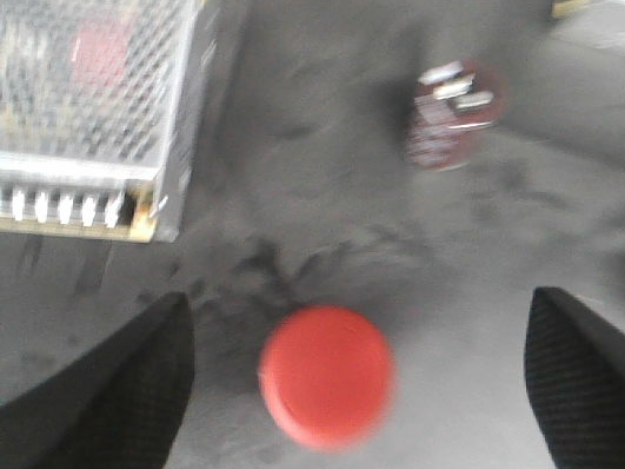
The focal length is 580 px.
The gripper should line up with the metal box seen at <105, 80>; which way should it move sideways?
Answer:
Left
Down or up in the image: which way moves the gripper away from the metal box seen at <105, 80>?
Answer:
Down
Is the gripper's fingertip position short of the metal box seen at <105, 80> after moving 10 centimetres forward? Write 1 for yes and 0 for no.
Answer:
1
